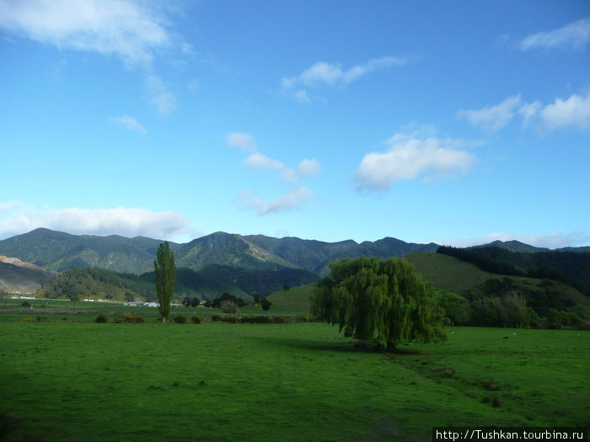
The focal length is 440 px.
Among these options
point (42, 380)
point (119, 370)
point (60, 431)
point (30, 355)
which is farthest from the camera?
point (30, 355)

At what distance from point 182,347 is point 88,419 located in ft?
88.1

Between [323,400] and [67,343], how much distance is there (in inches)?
1231

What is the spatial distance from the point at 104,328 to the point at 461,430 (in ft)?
196

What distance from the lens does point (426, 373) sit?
94.2 ft

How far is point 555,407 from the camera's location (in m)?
18.3

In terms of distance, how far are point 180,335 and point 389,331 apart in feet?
93.9

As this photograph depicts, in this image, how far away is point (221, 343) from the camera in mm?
45875

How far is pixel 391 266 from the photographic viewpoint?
134 ft

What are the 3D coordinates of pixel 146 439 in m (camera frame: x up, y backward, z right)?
(-6.27, -12.76, -4.27)

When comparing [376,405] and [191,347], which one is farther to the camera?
[191,347]

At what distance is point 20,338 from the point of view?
144 feet

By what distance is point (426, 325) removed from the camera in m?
37.8

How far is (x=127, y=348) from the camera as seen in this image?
38.0m

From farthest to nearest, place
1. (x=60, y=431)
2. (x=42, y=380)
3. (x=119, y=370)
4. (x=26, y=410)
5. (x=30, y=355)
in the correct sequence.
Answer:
(x=30, y=355), (x=119, y=370), (x=42, y=380), (x=26, y=410), (x=60, y=431)

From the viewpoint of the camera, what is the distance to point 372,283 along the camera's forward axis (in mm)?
38375

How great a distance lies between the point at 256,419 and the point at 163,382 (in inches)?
347

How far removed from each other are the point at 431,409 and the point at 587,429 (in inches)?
204

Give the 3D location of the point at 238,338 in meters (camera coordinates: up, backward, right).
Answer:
(-14.03, -52.81, -6.66)

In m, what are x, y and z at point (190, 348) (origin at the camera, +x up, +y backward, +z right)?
(-11.60, -40.50, -9.49)

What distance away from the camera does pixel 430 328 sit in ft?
124

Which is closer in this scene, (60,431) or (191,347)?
(60,431)

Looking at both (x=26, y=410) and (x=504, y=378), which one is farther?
(x=504, y=378)
